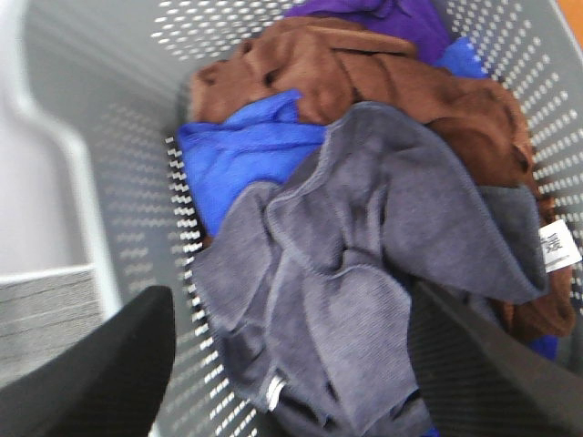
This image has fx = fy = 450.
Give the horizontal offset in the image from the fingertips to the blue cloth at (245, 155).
3.0 cm to the left.

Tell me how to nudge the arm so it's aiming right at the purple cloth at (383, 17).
7.9 cm to the right, 7.9 cm up.

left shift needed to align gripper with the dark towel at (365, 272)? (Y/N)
N.

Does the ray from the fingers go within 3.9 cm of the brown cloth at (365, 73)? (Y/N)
N.

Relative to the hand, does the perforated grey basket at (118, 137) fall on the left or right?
Left.

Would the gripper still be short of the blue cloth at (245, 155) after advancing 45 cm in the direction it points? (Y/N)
N.

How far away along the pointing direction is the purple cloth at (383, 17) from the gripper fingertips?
28.9 cm.

